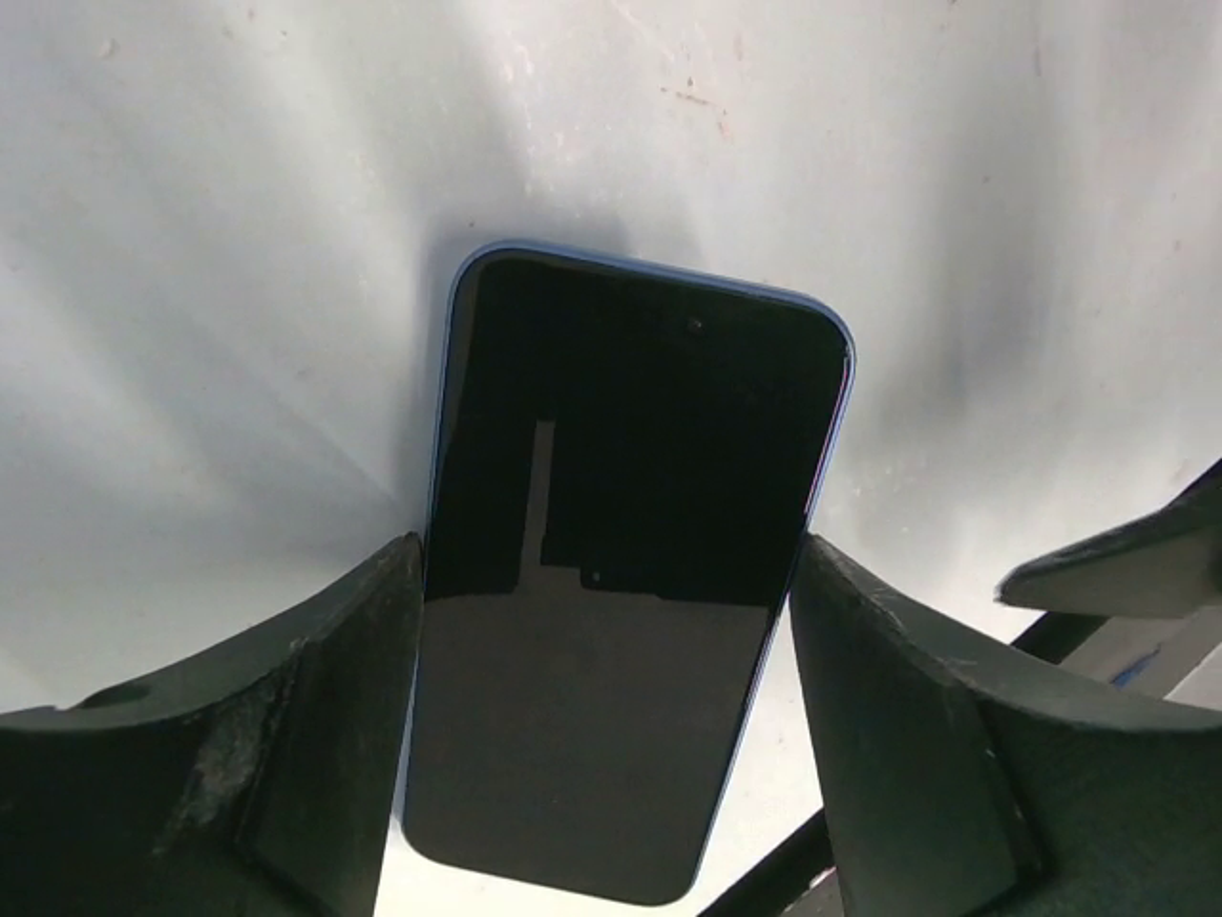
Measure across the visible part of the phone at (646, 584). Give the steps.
True size ≈ 7.2 cm
Endpoints: (426, 541), (778, 611)
Apparent size = √((778 - 426)² + (611 - 541)²) = 359 px
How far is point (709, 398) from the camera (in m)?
0.135
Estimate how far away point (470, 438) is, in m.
0.136
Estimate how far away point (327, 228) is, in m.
0.122
